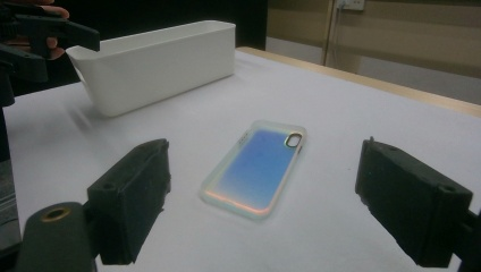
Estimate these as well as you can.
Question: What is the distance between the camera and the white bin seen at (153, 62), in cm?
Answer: 38.3 cm

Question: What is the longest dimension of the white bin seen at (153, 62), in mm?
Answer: 264 mm

